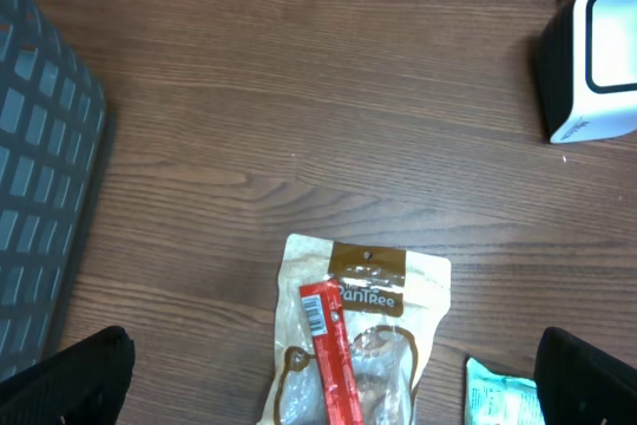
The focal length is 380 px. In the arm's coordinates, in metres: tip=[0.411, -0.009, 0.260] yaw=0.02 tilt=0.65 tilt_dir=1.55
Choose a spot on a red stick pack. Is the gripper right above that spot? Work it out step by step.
Red stick pack: pixel (321, 294)
Spot straight below the gripper: (319, 308)
Offset right in the picture: about 0.001 m
Offset up in the picture: about 0.011 m
Picture right, in the arm's axes = (cos(yaw), sin(yaw)) = (cos(0.02), sin(0.02)) = (1.000, 0.020)
Picture up, in the arm's axes = (-sin(yaw), cos(yaw)) = (-0.020, 1.000)
Move = offset right * picture right + offset up * picture up = 0.001 * (1.000, 0.020) + 0.011 * (-0.020, 1.000) = (0.001, 0.011) m
Goal = tip + move = (0.411, -0.009) + (0.001, 0.011) = (0.412, 0.002) m
Distance to move = sqrt(0.001^2 + 0.011^2) = 0.011 m
Lined up (within 0.02 m)? 0.011 < 0.02, so yes
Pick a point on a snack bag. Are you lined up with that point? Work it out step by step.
Snack bag: pixel (394, 281)
Spot straight below the gripper: (319, 308)
Offset right in the picture: about 0.066 m
Offset up in the picture: about 0.024 m
Picture right, in the arm's axes = (cos(yaw), sin(yaw)) = (cos(0.02), sin(0.02)) = (1.000, 0.020)
Picture up, in the arm's axes = (-sin(yaw), cos(yaw)) = (-0.020, 1.000)
Move = offset right * picture right + offset up * picture up = 0.066 * (1.000, 0.020) + 0.024 * (-0.020, 1.000) = (0.066, 0.025) m
Goal = tip + move = (0.411, -0.009) + (0.066, 0.025) = (0.477, 0.016) m
Distance to move = sqrt(0.066^2 + 0.025^2) = 0.071 m
Lined up (within 0.02 m)? 0.071 >= 0.02, so no
